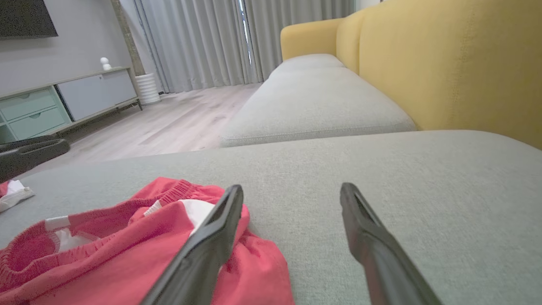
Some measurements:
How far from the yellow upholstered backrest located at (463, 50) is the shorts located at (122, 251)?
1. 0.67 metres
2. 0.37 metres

1. 0.67 metres

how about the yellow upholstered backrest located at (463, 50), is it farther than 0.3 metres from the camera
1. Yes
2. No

1. Yes

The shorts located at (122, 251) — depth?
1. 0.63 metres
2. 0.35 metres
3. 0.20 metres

3. 0.20 metres

